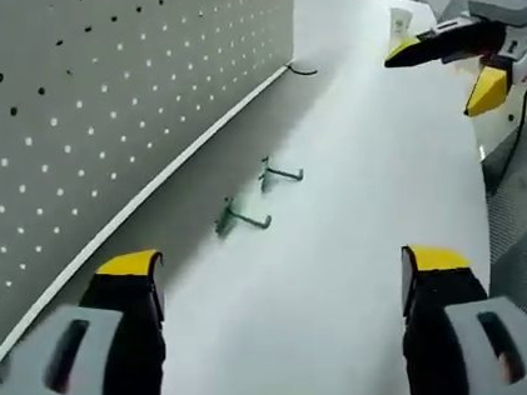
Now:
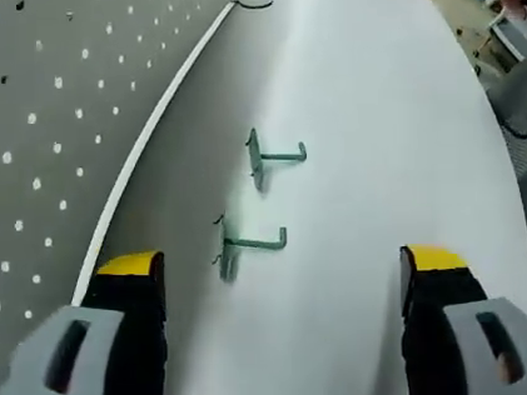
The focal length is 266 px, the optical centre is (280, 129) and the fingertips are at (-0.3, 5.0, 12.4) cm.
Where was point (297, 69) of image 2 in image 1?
[319, 122]
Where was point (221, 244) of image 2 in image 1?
[224, 213]
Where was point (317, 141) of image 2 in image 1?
[315, 170]
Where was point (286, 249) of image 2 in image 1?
[269, 229]
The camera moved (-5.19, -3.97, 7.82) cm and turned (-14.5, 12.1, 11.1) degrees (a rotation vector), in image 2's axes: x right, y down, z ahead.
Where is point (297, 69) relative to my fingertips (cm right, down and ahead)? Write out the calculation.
Match in image 1: (319, 122)
Lens distortion: small
With the camera's turn undone = (319, 122) rotated by (14.5, -12.1, -11.1) degrees = (254, 51)
Parallax in x = 254 − 297 = -43 px
Pixels from centre = 254 − 280 = -26 px
Depth = (focal length × move right − pixels from centre × move ahead) ÷ parallax = (266 × (-5.19) − (-26) × 7.82) ÷ (-43) = (-1380.54 − (-203.32)) ÷ (-43) = -1177.22 ÷ (-43) = 27.4 cm
Right of the camera ≈ 1.8 cm
Down from the camera ≈ -6.4 cm
Offset = (right, down, depth) − fingertips = (1.8, -6.4, 27.4) − (-0.3, 5.0, 12.4) = (2.1, -11.4, 15.0) cm
Between the fingers? no
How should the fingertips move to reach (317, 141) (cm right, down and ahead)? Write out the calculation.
Match in image 1: (315, 170)
Lens distortion: small
With the camera's turn undone = (315, 170) rotated by (14.5, -12.1, -11.1) degrees = (259, 100)
Parallax in x = 259 − 317 = -58 px
Pixels from centre = 259 − 280 = -21 px
Depth = (focal length × move right − pixels from centre × move ahead) ÷ parallax = (266 × (-5.19) − (-21) × 7.82) ÷ (-58) = (-1380.54 − (-164.22)) ÷ (-58) = -1216.32 ÷ (-58) = 21.0 cm
Right of the camera = (x − centre x) × depth ÷ focal length = (317 − 280) × 21.0 ÷ 266 = 2.9 cm
Down from the camera = (y − centre y) × depth ÷ focal length = (141 − 129) × 21.0 ÷ 266 = 0.9 cm
Offset = (right, down, depth) − fingertips = (2.9, 0.9, 21.0) − (-0.3, 5.0, 12.4) = (3.2, -4.1, 8.6) cm
Between the fingers? no
